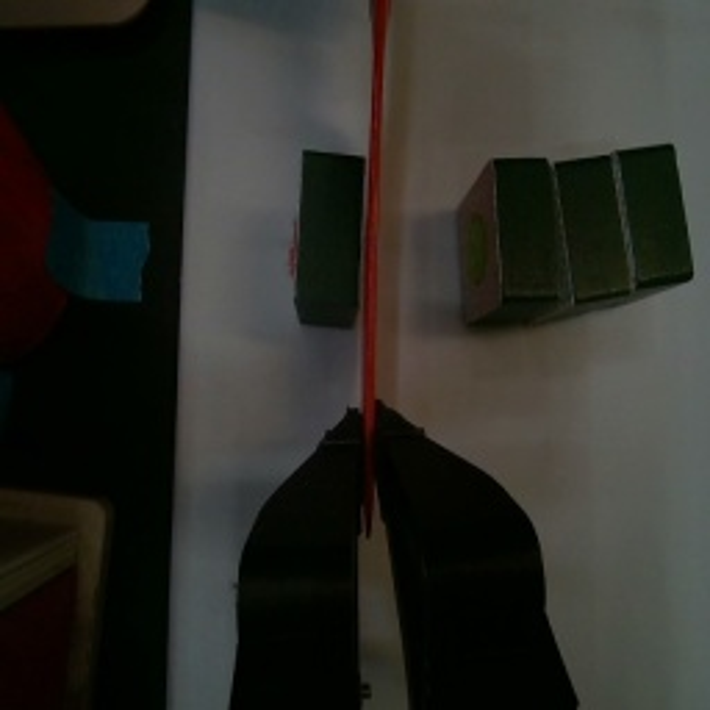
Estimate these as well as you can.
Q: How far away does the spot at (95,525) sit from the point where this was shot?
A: 139 mm
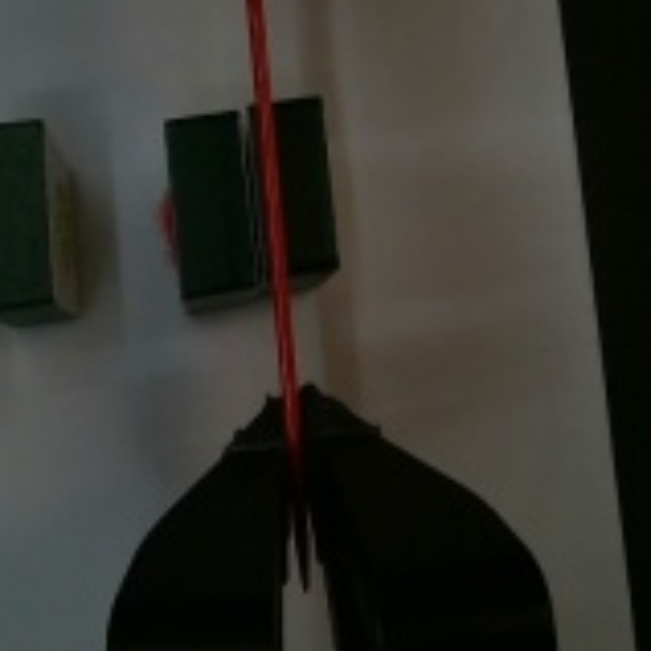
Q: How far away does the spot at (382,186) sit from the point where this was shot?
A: 181 mm
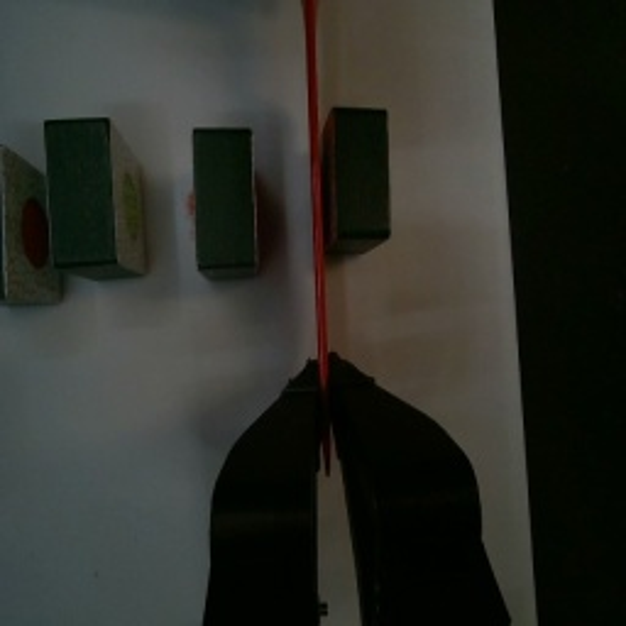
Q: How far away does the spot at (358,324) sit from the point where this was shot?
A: 150 mm
